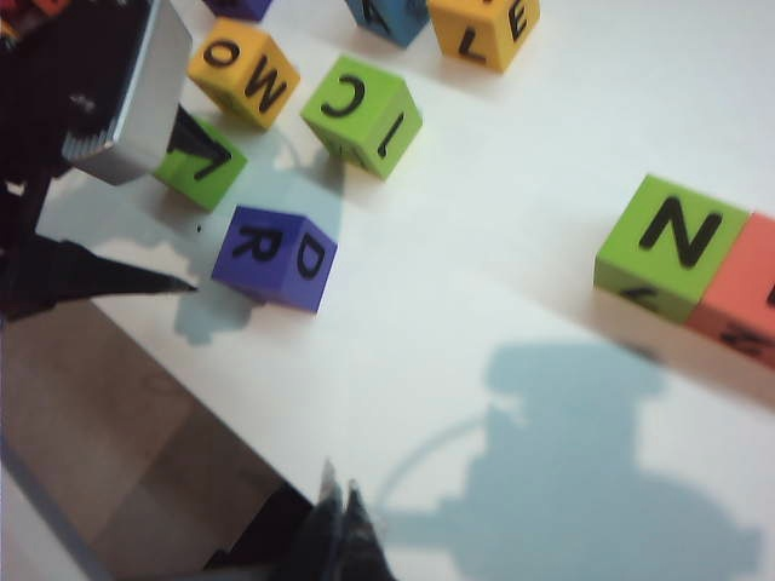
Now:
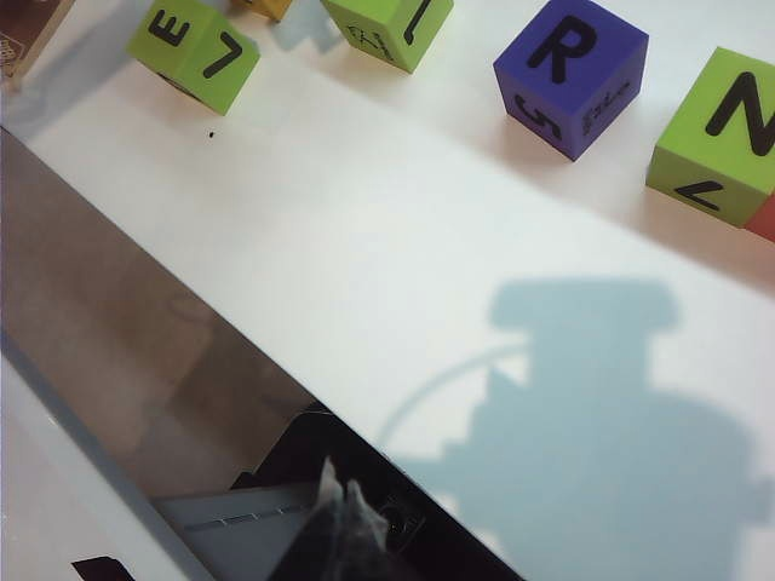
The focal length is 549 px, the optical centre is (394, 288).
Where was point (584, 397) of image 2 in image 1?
[546, 485]
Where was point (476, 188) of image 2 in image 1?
[444, 285]
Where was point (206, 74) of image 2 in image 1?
[197, 177]
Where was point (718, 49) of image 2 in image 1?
[648, 175]
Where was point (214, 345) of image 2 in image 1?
[193, 417]
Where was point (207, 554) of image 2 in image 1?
out of view
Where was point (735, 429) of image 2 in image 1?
[684, 516]
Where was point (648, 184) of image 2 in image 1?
[596, 285]
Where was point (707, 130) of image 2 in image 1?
[640, 245]
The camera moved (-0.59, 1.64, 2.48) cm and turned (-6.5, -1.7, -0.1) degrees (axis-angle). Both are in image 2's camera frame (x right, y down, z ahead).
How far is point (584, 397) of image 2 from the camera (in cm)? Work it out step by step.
Match in image 1: (546, 485)
Lens distortion: small
With the camera's turn undone = (546, 485) rotated by (6.5, 1.7, 0.1) degrees = (558, 419)
Parallax in x = 558 - 584 = -26 px
Pixels from centre = 558 - 394 = 164 px
Depth = (focal length * move right - pixels from centre * move ahead) / parallax = (549 * (-0.59) - 164 * 2.48) / (-26) = (-323.91 - 406.72) / (-26) = -730.63 / (-26) = 28.1 cm
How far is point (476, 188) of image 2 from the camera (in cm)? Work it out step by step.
Match in image 1: (444, 285)
Lens distortion: small
With the camera's turn undone = (444, 285) rotated by (6.5, 1.7, 0.1) degrees = (461, 222)
Parallax in y = 222 - 188 = 34 px
Pixels from centre = 222 - 288 = -66 px
Depth = (focal length * move down - pixels from centre * move ahead) / parallax = (549 * 1.64 - (-66) * 2.48) / 34 = (900.36 - (-163.68)) / 34 = 1064.04 / 34 = 31.3 cm
